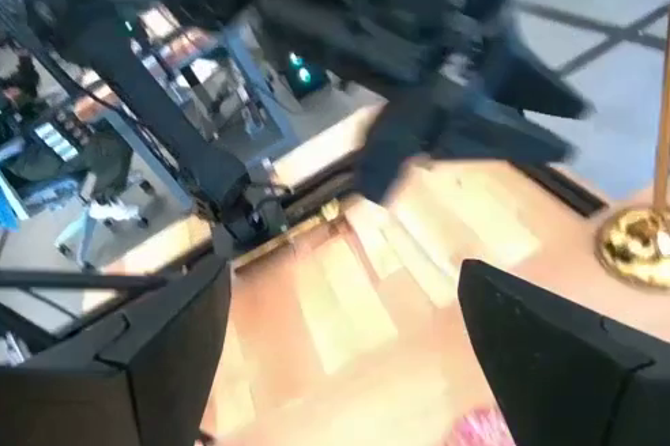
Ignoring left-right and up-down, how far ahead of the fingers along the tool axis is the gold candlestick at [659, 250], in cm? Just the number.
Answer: 15.1
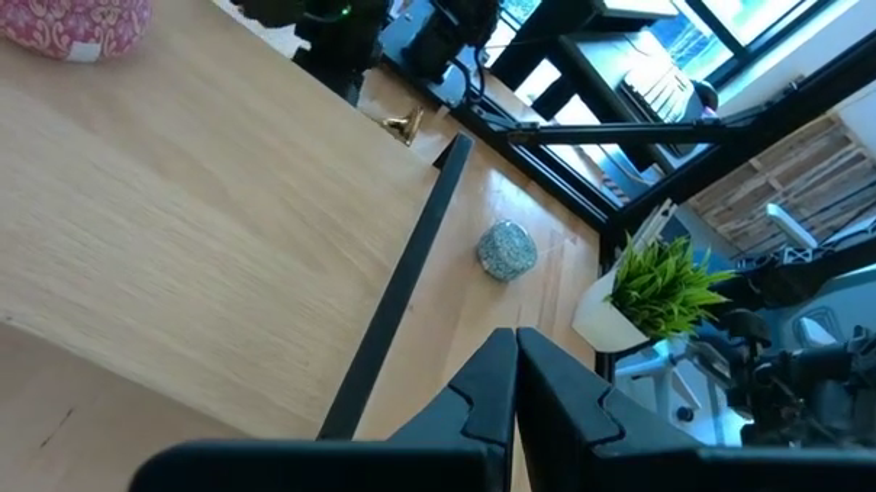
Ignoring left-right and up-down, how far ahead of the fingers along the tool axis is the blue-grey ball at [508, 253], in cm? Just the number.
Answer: 37.3
